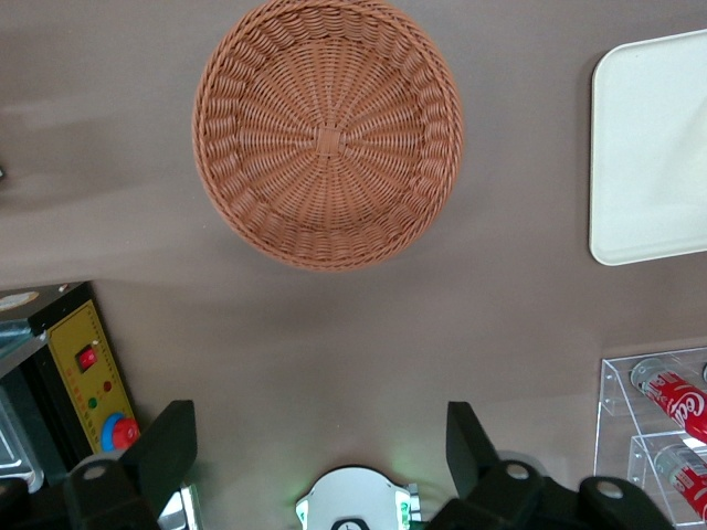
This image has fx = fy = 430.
the reddish-brown wicker basket seen at (328, 134) separation from fingertips (meters):
0.395
